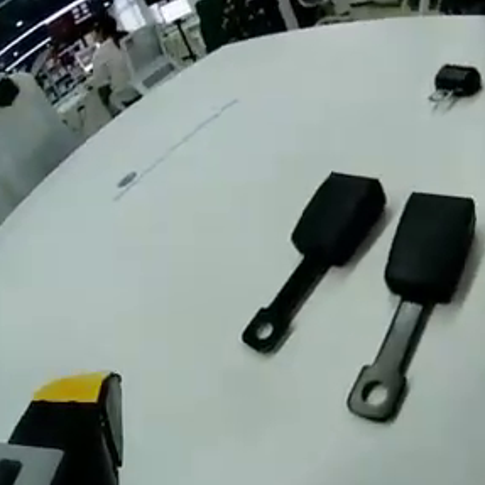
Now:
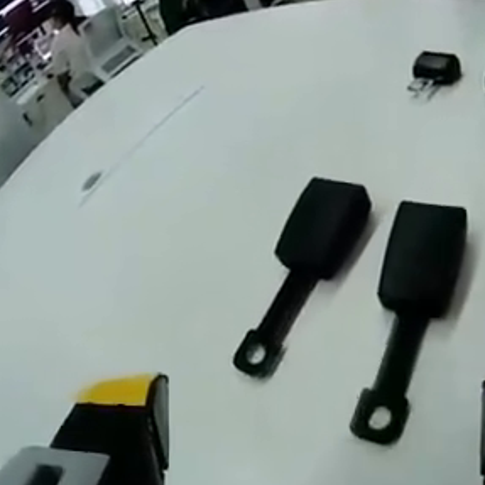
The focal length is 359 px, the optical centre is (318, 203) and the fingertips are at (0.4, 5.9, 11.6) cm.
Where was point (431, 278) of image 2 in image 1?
[437, 263]
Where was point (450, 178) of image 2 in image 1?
[464, 177]
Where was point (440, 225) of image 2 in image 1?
[448, 214]
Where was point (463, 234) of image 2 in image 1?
[471, 223]
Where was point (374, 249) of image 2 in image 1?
[385, 238]
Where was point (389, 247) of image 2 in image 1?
[397, 234]
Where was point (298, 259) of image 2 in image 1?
[312, 245]
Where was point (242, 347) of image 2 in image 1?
[252, 323]
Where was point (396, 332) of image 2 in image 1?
[400, 314]
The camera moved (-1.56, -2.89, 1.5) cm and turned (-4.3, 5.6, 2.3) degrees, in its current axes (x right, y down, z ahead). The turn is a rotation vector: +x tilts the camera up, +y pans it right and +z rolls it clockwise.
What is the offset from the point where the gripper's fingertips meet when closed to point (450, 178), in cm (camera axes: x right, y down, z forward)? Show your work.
Same point in image 1: (464, 177)
Lens distortion: small
With the camera's turn undone = (464, 177) rotated by (4.3, -5.6, -2.3) degrees = (424, 146)
Parallax in y = 146 - 178 = -32 px
Pixels from centre = 146 - 203 = -57 px
Depth = (focal length * move down - pixels from centre * move ahead) / parallax = (359 * (-2.89) - (-57) * 1.5) / (-32) = (-1037.51 - (-85.5)) / (-32) = -952.01 / (-32) = 29.8 cm
Right of the camera ~ 11.5 cm
Down from the camera ~ -2.2 cm
Offset = (right, down, depth) - fingertips = (11.5, -2.2, 29.8) - (0.4, 5.9, 11.6) = (11.1, -8.1, 18.2) cm
Is that point where the fingertips would close? no
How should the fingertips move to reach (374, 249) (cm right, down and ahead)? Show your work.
Same point in image 1: (385, 238)
Lens distortion: small
With the camera's turn undone = (385, 238) rotated by (4.3, -5.6, -2.3) degrees = (350, 209)
Parallax in y = 209 - 249 = -40 px
Pixels from centre = 209 - 203 = 6 px
Depth = (focal length * move down - pixels from centre * move ahead) / parallax = (359 * (-2.89) - 6 * 1.5) / (-40) = (-1037.51 - 9) / (-40) = -1046.51 / (-40) = 26.2 cm
Right of the camera = (x - centre x) * depth / focal length = (374 - 318) * 26.2 / 359 = 4.1 cm
Down from the camera = (y - centre y) * depth / focal length = (249 - 203) * 26.2 / 359 = 3.4 cm
Offset = (right, down, depth) - fingertips = (4.1, 3.4, 26.2) - (0.4, 5.9, 11.6) = (3.7, -2.5, 14.6) cm
Is that point where the fingertips would close? no
